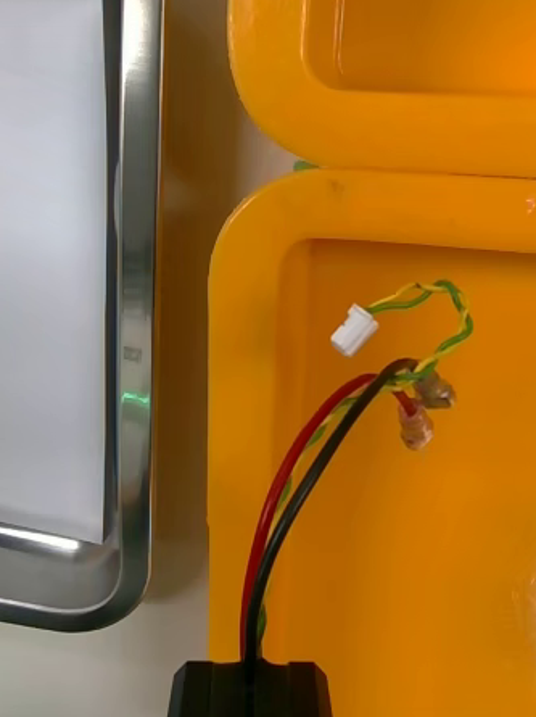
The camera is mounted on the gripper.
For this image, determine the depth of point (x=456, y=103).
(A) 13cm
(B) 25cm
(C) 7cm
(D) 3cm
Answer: (A)
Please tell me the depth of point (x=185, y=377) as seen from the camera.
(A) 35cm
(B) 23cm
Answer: (B)
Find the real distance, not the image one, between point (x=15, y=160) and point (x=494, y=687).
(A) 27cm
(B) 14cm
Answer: (A)
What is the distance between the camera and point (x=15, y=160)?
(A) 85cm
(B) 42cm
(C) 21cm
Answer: (C)
